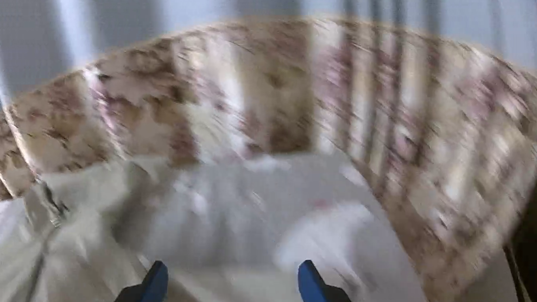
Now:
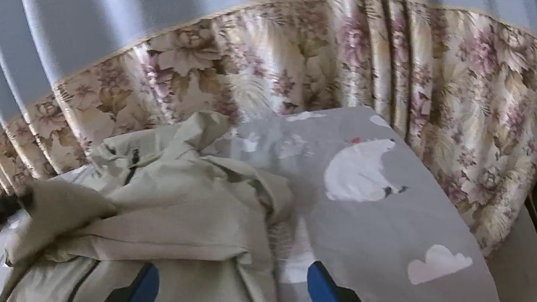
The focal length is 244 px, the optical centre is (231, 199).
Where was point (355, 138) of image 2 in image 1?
[320, 201]
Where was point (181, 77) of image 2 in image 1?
[133, 106]
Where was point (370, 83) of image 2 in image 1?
[347, 123]
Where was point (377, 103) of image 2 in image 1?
[351, 145]
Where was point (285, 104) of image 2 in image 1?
[248, 145]
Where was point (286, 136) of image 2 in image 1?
[240, 194]
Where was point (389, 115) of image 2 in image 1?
[363, 158]
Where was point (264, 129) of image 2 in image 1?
[217, 180]
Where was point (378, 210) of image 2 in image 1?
out of view
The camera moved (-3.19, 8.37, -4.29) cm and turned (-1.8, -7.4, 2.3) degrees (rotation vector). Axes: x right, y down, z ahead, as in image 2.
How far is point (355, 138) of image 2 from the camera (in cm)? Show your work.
Match in image 1: (320, 201)
Lens distortion: too large to triangulate
Depth ~ 33.7 cm
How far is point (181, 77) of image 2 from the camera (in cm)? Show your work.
Match in image 1: (133, 106)
Lens distortion: too large to triangulate
Depth ~ 49.3 cm
